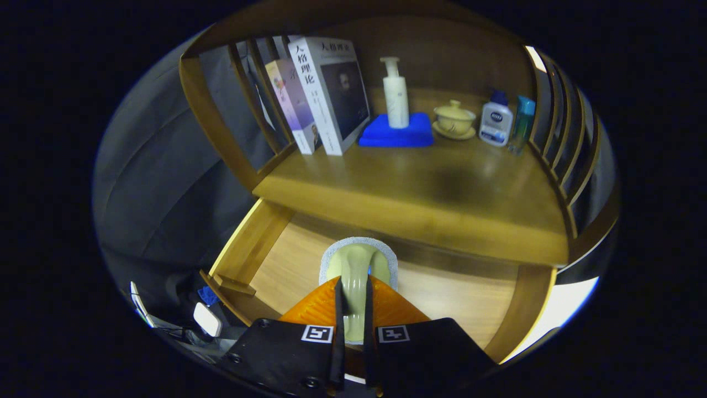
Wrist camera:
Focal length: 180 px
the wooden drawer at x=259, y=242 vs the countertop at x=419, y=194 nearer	countertop
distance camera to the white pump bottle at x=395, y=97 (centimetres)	27
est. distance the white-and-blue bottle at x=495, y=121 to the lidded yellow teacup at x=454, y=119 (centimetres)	9
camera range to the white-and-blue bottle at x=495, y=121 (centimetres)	22
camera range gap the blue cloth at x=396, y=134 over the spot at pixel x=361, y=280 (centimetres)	17
